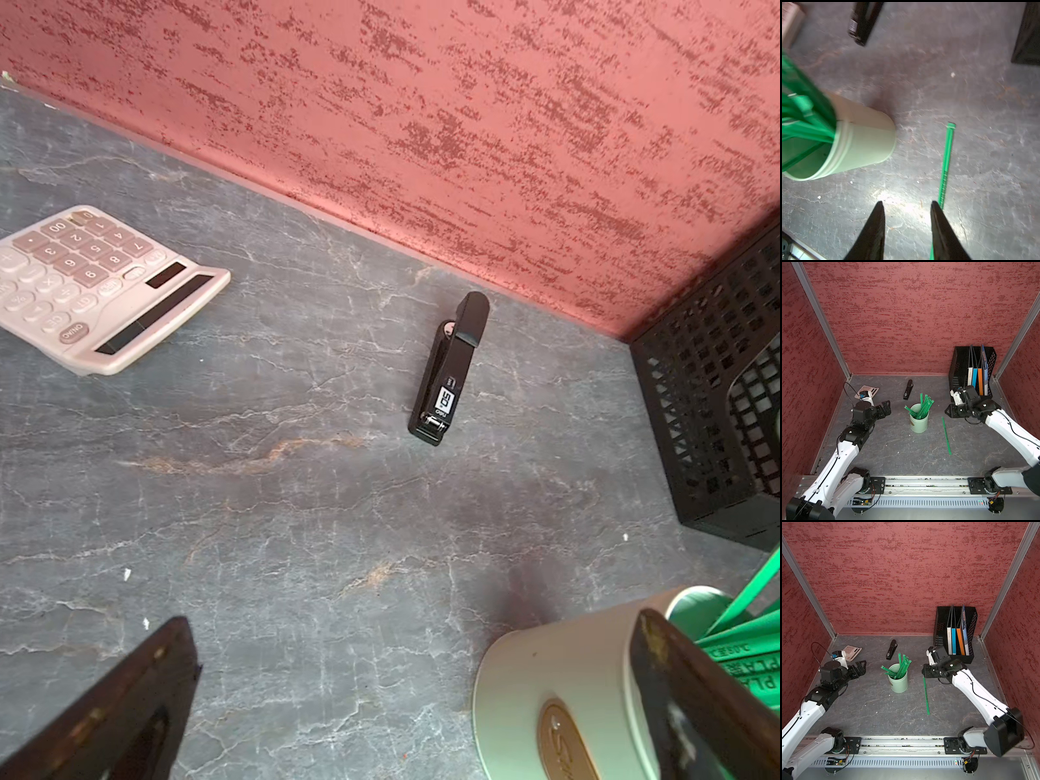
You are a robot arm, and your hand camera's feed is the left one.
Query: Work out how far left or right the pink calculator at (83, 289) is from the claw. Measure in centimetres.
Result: About 23.1 centimetres left.
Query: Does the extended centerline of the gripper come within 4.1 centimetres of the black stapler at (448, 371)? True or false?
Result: False.
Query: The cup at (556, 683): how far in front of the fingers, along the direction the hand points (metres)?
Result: Around 0.078 metres forward.
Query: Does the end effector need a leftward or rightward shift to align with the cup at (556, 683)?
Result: Easy: right.
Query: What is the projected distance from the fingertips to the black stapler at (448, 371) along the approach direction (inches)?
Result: 11.6 inches.
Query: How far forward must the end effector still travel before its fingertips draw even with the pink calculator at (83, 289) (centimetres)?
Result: I'd say 24.2 centimetres.
